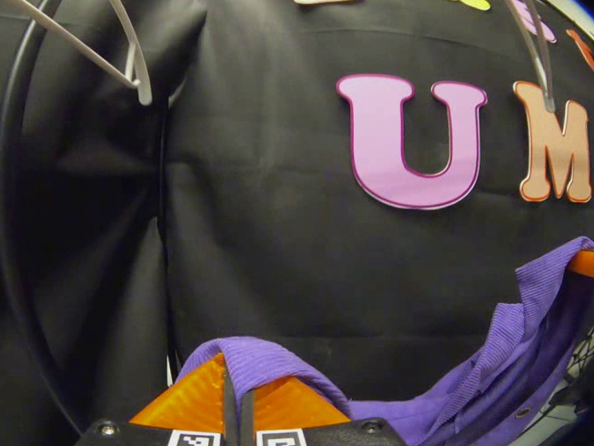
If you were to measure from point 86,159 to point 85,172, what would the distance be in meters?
0.02

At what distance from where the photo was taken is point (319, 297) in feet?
1.72

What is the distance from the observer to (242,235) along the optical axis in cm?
50.0

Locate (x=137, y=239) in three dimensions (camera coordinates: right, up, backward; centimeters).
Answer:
(-26.0, -3.3, -42.6)

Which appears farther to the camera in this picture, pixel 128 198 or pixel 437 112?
pixel 437 112

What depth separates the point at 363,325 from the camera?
0.54 m

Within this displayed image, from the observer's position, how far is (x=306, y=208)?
496 millimetres

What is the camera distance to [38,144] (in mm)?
200

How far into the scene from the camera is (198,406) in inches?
3.29

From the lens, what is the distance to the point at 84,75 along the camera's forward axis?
24.3 centimetres

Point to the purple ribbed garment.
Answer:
(475, 398)

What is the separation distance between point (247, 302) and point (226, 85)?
464 millimetres

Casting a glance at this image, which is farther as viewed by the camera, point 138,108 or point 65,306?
point 138,108

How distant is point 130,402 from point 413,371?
0.60 meters

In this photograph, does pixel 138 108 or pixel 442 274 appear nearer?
pixel 138 108

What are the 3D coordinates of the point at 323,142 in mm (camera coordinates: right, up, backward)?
(50, 157, -487)

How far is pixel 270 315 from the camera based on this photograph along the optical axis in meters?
0.53

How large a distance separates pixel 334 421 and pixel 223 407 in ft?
0.14
